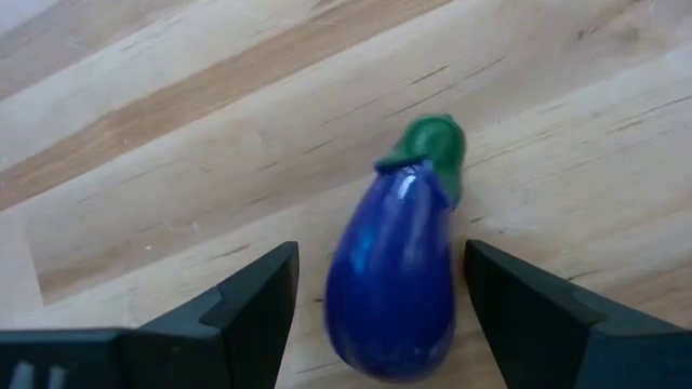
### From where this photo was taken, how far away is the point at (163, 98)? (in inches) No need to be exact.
Approximately 5 inches.

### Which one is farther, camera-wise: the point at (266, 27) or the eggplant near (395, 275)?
Farther: the point at (266, 27)

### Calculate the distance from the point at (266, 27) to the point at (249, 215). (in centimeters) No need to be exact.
Best guess: 7 centimeters.

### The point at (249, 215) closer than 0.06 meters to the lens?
no

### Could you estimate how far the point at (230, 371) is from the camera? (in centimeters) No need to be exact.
It's 6 centimeters away.

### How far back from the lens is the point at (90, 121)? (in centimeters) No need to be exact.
Roughly 14 centimeters from the viewpoint.

